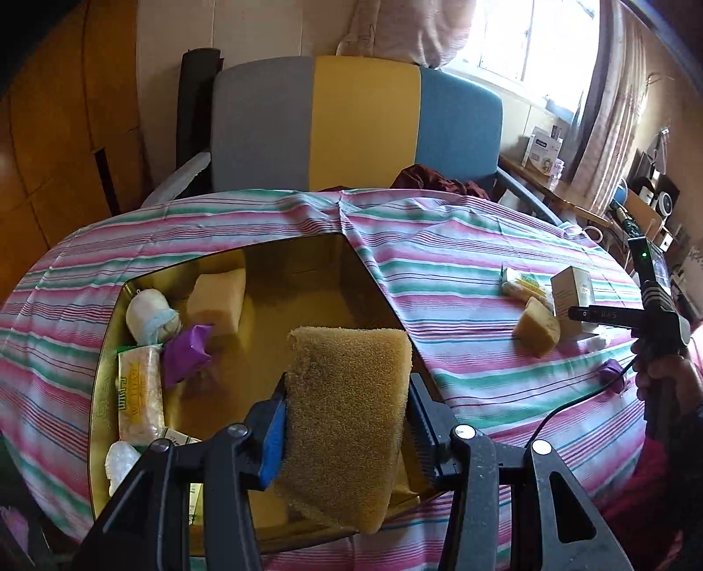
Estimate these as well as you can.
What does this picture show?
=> A black gripper holds a tan sponge-like block over a gold-coloured tray of small items on a table with a striped cloth.
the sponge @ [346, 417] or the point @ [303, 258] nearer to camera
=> The sponge, it seems.
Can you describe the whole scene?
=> In a room with a bright window, a table covered by a pink, green and white striped cloth holds a gold-coloured tray with several small items in it, and a few more items lie on the cloth to the right. A black gripper in the foreground grasps a tan, porous block, while a hand at the right holds another black device. Behind the table is a seat with a grey, yellow and blue back.
